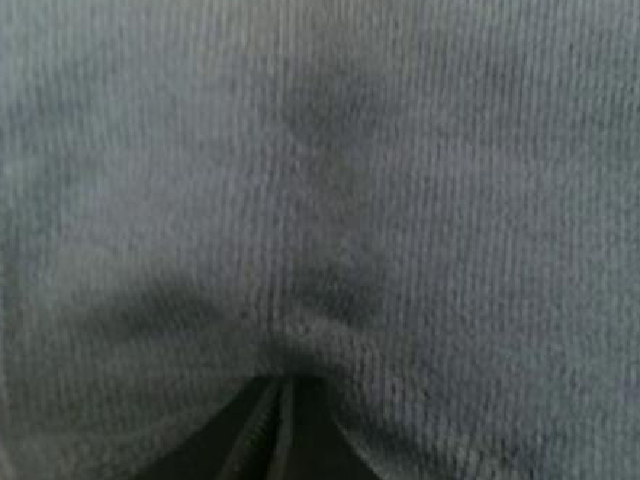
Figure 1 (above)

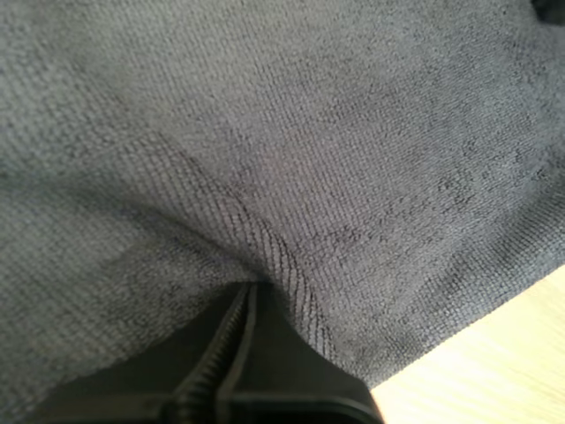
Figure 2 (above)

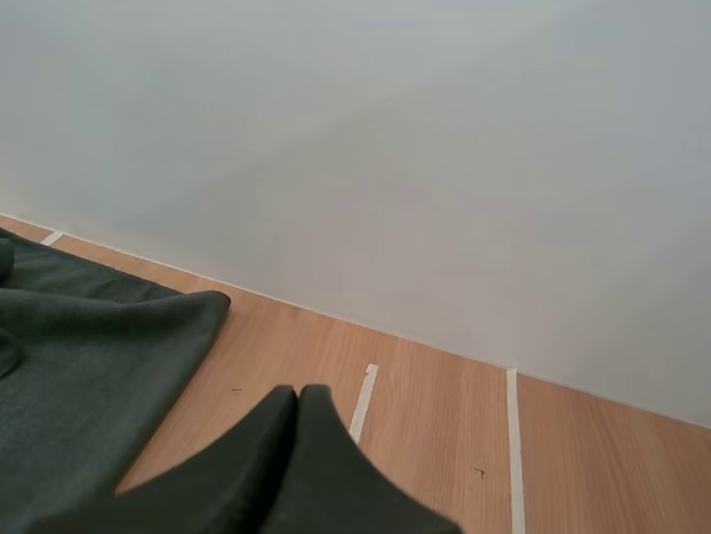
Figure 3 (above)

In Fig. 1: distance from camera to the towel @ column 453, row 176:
16.6 cm
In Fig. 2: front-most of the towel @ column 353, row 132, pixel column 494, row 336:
The towel @ column 353, row 132
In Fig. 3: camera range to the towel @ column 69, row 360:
47.4 cm
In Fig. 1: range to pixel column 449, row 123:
16.9 cm
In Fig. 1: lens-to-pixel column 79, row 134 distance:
16.9 cm
